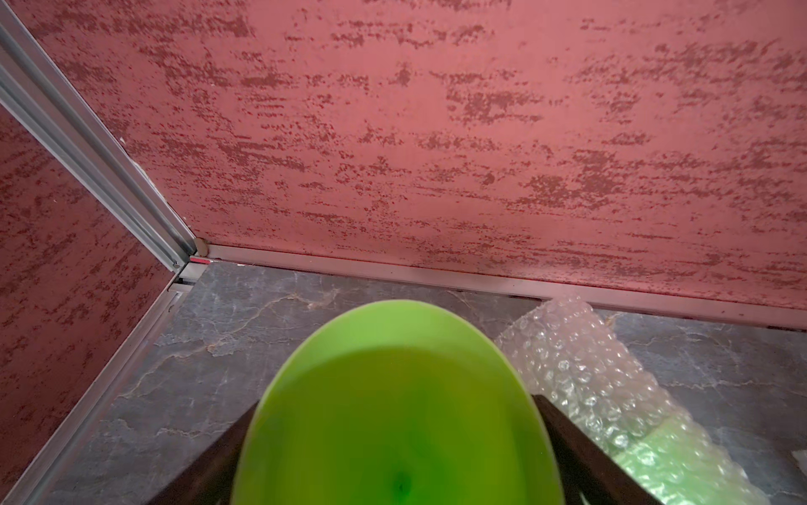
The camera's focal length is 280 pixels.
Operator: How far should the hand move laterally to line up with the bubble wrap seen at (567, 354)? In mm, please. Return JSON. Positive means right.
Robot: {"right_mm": 94}
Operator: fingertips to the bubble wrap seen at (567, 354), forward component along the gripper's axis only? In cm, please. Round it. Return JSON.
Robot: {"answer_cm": 6}
